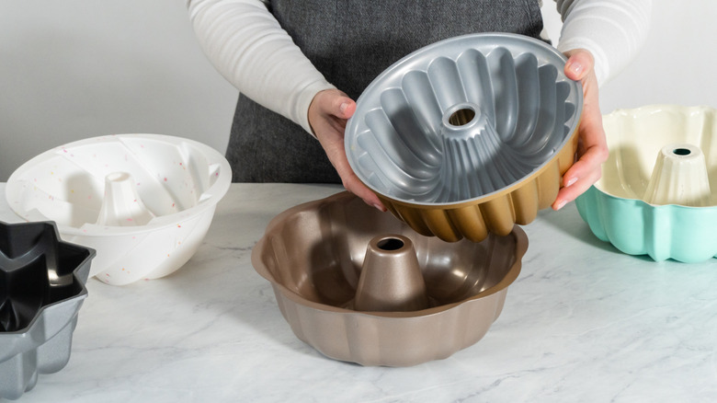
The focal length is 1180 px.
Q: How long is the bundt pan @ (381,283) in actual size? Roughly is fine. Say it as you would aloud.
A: twenty-four centimetres
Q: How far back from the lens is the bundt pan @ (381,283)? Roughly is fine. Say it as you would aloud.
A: one hundred twelve centimetres
